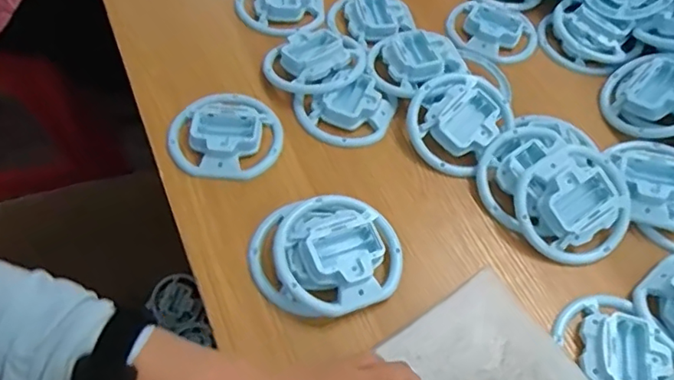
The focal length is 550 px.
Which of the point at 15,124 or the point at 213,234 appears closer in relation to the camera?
the point at 213,234

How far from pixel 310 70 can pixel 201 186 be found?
0.520 feet

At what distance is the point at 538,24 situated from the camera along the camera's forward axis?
2.140 ft

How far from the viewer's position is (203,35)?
2.100ft

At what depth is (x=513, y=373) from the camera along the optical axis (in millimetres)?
421

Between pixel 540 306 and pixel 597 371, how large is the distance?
0.063m

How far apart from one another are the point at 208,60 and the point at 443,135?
0.943 feet

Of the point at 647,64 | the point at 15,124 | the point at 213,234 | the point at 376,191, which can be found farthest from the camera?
the point at 15,124

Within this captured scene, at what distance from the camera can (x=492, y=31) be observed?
61.7 centimetres

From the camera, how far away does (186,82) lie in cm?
61.1

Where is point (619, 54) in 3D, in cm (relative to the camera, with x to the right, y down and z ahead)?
(31.0, -14.9, 60.9)

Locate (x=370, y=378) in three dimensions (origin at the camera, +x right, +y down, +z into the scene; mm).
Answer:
(21, 121, 357)

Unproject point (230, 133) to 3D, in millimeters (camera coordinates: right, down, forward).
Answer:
(-96, -51, 504)

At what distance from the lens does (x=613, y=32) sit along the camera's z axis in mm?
609

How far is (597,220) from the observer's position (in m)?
0.472

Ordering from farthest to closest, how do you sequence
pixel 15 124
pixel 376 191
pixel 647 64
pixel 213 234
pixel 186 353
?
pixel 15 124 → pixel 647 64 → pixel 376 191 → pixel 213 234 → pixel 186 353

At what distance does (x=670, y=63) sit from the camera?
0.561m

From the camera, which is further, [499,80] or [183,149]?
[499,80]

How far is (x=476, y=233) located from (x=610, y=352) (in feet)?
0.457

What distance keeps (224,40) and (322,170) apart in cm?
23.4

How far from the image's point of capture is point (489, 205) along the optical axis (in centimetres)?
50.5

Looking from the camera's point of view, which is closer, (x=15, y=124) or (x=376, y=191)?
(x=376, y=191)

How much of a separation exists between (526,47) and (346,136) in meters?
0.255
